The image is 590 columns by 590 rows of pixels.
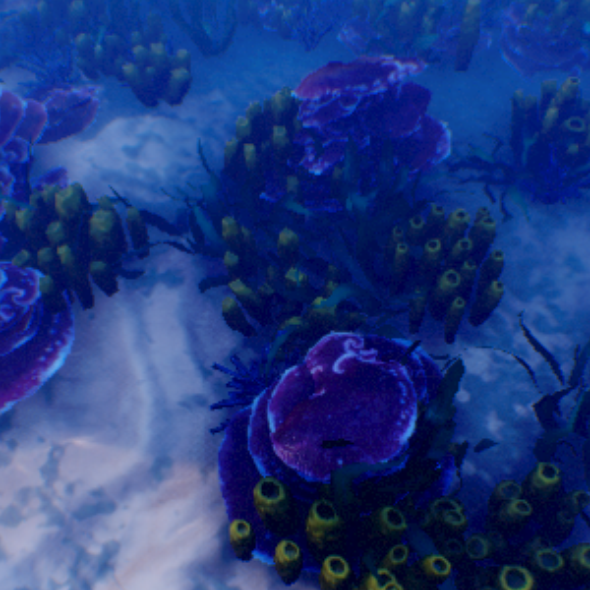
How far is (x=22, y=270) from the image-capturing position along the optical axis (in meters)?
4.61

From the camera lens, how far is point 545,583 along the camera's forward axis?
3471 mm

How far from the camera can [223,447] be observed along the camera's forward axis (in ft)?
12.8

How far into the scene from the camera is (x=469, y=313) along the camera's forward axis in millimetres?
4918

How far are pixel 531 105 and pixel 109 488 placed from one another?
5008 mm

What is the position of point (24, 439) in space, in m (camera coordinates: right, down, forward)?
(-1.86, 1.02, 4.23)

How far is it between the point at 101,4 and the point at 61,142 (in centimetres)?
199

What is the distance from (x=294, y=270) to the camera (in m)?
4.63

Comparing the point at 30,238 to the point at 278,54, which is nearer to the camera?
the point at 30,238

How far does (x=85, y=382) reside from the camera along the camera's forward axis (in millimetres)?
4543

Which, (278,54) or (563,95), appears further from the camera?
(278,54)

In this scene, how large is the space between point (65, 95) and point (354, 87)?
298cm

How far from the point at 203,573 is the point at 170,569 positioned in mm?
206

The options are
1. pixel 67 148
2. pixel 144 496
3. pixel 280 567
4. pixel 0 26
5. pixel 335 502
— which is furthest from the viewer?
pixel 0 26

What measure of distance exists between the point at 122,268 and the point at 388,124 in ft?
8.16

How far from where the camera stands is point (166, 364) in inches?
183

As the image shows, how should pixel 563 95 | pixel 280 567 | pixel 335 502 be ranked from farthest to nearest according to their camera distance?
pixel 563 95 → pixel 280 567 → pixel 335 502

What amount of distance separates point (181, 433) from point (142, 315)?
1.13m

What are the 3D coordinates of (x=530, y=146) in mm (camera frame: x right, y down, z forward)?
(2068, -1250, 5759)

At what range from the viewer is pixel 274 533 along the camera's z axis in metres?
3.59

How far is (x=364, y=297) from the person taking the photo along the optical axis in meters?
4.99

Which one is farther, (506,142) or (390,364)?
(506,142)

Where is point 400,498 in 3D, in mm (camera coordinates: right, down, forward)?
(623, 1216, 3573)
